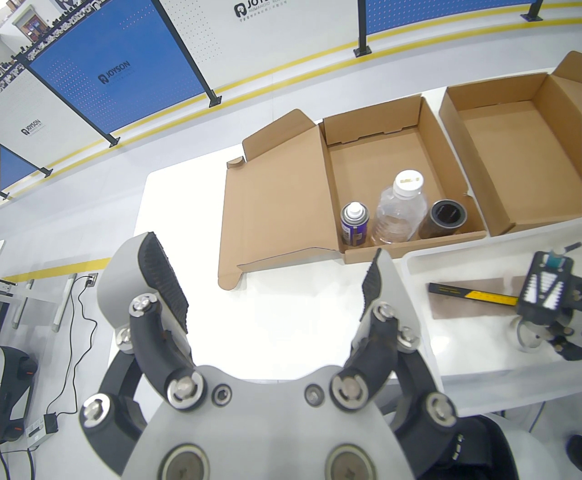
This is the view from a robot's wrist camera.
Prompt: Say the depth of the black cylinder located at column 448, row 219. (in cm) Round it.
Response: 34

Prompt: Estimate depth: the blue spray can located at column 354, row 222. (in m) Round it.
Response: 0.34

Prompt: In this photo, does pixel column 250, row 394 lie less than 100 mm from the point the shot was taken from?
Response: Yes

